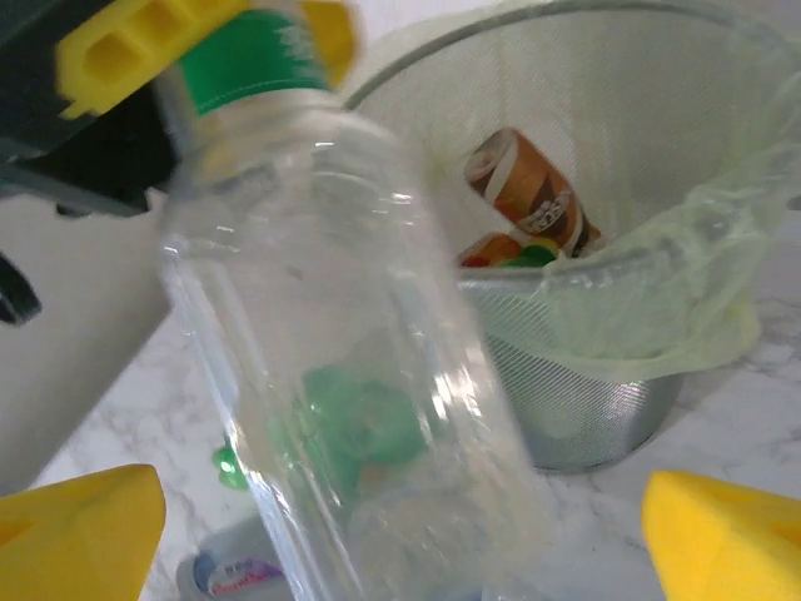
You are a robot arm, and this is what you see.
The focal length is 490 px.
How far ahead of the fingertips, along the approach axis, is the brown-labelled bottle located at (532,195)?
Around 325 millimeters forward.
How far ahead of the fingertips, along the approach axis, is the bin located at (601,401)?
Around 184 millimeters forward.
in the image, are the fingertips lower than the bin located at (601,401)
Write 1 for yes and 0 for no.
1.
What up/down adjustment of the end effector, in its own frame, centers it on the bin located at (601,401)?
It's 110 millimeters down in the gripper's frame.
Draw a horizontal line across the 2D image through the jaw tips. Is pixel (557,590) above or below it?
Pixel (557,590) appears below the jaw tips in the 2D image.
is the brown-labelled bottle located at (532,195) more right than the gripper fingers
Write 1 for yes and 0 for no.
1
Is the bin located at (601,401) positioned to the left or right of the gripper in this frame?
For the bin located at (601,401), it's right.
